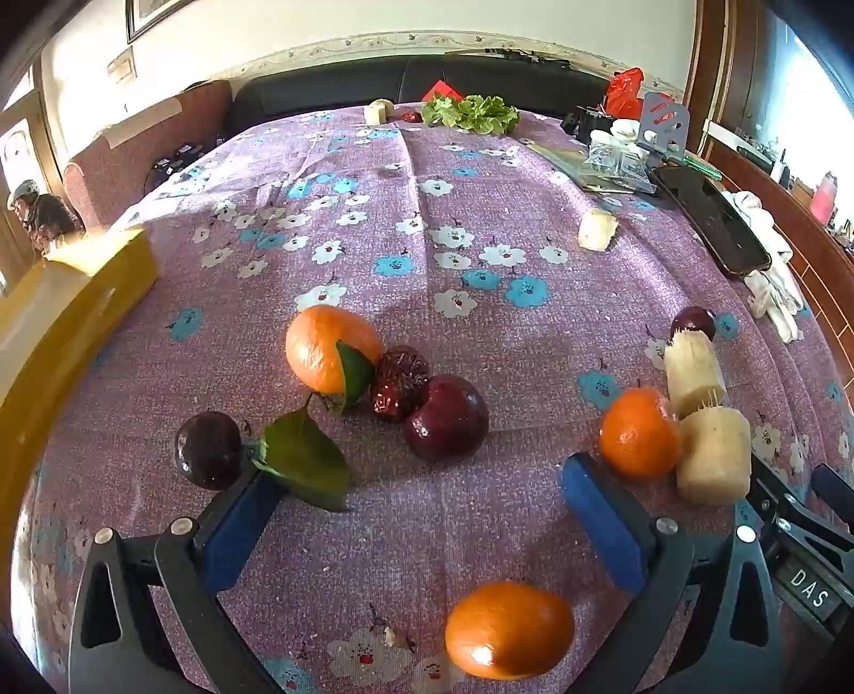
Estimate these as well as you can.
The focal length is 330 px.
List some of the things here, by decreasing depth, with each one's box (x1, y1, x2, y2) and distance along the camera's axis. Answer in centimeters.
1. peeled banana piece: [364, 103, 386, 127]; 36.3 cm
2. green lettuce: [421, 95, 519, 135]; 31.5 cm
3. peeled banana piece: [578, 208, 618, 252]; 17.5 cm
4. peeled banana piece: [664, 330, 726, 419]; 10.3 cm

